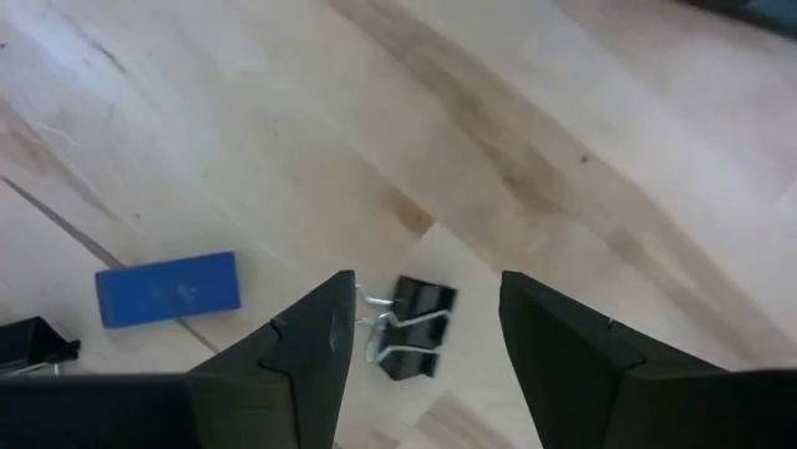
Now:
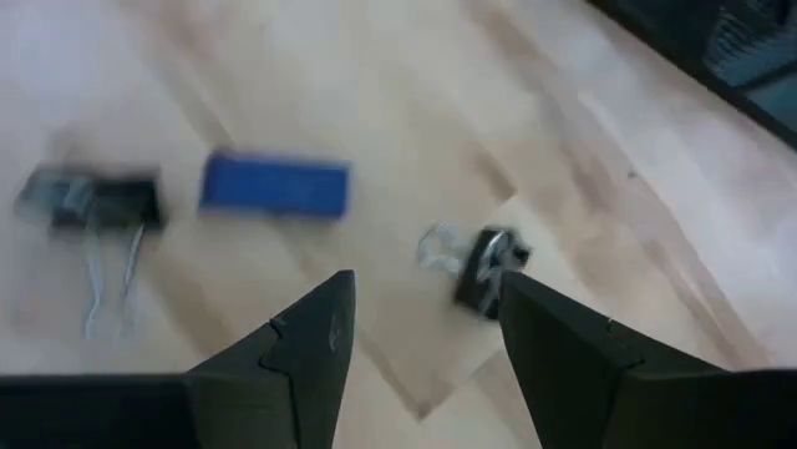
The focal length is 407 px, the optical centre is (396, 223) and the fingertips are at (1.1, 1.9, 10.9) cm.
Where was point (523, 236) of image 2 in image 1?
[448, 271]
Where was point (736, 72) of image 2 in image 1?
out of view
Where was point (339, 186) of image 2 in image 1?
[229, 270]
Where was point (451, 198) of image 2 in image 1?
[358, 249]
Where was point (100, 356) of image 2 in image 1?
out of view
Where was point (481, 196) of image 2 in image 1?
[392, 236]
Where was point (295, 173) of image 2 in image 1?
[179, 269]
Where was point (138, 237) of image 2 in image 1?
[56, 368]
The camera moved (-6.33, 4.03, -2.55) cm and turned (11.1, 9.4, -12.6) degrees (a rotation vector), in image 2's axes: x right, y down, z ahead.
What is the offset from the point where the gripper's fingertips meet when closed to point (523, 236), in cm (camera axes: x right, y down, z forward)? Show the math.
Same point in image 1: (448, 271)
Lens distortion: small
With the camera's turn undone = (448, 271) rotated by (-11.1, -9.4, 12.6) degrees = (361, 356)
Disparity in x = 361 − 523 = -162 px
Pixels from centre = 361 − 396 = -35 px
Depth = (focal length × move right − pixels from centre × move ahead) / disparity = (407 × (-6.33) − (-35) × (-2.55)) / (-162) = (-2576.31 − 89.25) / (-162) = -2665.56 / (-162) = 16.5 cm
Right of the camera = (x − centre x) × depth / focal length = (523 − 396) × 16.5 / 407 = 5.1 cm
Down from the camera = (y − centre y) × depth / focal length = (236 − 223) × 16.5 / 407 = 0.5 cm
Offset = (right, down, depth) − fingertips = (5.1, 0.5, 16.5) − (1.1, 1.9, 10.9) = (4.0, -1.4, 5.6) cm
Between the fingers? no
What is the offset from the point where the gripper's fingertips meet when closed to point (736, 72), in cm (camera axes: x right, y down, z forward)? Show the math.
Same point in image 1: out of view, so can't triangulate
Depth ≈ 19.1 cm
Right of the camera ≈ 16.2 cm
Down from the camera ≈ -7.2 cm
Offset = (right, down, depth) − fingertips = (16.2, -7.2, 19.1) − (1.1, 1.9, 10.9) = (15.1, -9.1, 8.2) cm
Between the fingers? no
